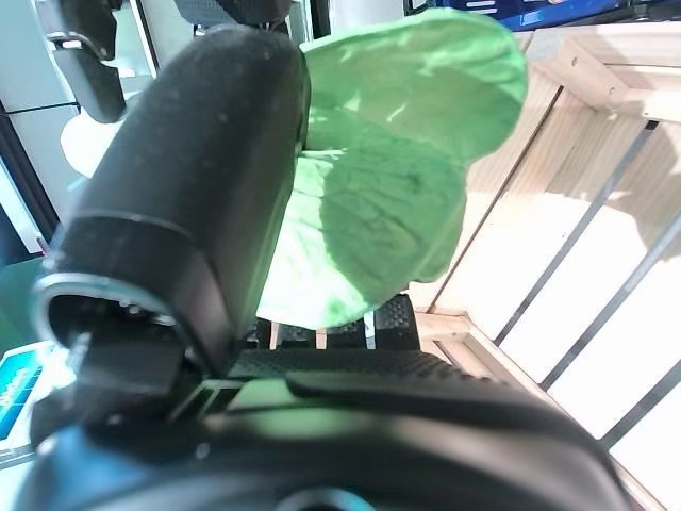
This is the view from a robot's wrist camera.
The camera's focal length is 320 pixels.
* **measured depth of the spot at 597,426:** 31.7 centimetres
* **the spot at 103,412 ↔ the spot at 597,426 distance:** 43.5 centimetres
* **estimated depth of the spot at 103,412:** 5.0 centimetres
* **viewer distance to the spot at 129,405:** 5.0 centimetres
